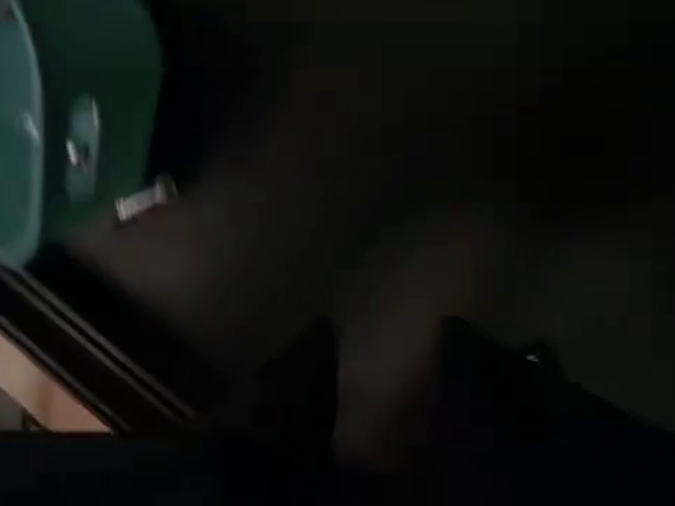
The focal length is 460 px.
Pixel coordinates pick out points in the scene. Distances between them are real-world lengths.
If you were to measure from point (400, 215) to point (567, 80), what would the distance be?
0.216 feet

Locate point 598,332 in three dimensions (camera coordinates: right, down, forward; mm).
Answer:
(86, 26, 149)

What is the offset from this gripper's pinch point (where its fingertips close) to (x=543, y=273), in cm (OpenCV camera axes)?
(5.7, -1.3, 4.0)

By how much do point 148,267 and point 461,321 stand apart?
0.16 m

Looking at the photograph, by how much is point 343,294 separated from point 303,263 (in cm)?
2.1

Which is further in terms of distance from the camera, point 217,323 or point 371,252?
point 217,323

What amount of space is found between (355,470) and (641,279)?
154mm

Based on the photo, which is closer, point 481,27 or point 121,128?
point 481,27

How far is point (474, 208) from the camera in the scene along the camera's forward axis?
0.15 m

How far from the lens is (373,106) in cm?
15.4

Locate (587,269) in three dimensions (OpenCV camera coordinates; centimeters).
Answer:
(7.9, 0.5, 14.3)

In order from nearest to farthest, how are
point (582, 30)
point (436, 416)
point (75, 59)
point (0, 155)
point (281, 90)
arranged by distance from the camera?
point (582, 30)
point (75, 59)
point (281, 90)
point (436, 416)
point (0, 155)

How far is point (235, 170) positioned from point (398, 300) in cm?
8.4

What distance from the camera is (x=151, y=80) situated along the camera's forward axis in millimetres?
174

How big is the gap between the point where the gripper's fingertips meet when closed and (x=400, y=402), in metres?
0.10

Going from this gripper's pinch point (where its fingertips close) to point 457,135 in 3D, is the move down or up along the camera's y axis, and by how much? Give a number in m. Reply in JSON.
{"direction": "up", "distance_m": 0.058}

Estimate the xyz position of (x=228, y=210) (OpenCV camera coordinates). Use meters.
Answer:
(-0.047, -0.018, 0.197)

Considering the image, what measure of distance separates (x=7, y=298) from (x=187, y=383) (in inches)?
5.76

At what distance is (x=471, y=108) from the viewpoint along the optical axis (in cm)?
14.1

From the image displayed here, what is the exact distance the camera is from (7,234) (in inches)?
7.17

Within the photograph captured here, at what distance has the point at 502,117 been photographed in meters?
0.14

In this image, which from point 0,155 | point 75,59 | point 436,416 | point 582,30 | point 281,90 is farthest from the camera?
point 0,155

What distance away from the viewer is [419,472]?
0.668 ft

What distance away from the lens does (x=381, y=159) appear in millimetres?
159

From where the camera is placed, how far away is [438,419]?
0.19 meters

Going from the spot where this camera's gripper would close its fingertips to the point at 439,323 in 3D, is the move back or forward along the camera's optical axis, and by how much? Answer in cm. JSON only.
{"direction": "forward", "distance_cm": 6.3}

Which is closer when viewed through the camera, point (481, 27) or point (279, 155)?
point (481, 27)
